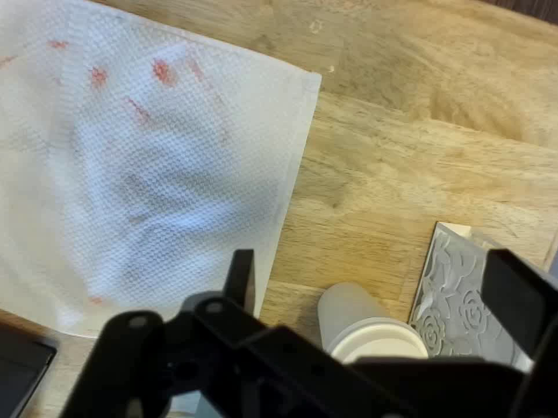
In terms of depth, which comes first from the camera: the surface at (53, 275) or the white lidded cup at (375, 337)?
white lidded cup at (375, 337)

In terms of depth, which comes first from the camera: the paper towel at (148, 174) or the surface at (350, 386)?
surface at (350, 386)

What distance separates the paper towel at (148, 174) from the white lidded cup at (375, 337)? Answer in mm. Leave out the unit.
244

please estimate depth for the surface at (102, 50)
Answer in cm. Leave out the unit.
35.8

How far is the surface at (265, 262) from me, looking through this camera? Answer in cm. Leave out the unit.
43.0

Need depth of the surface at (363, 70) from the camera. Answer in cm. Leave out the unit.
38.8

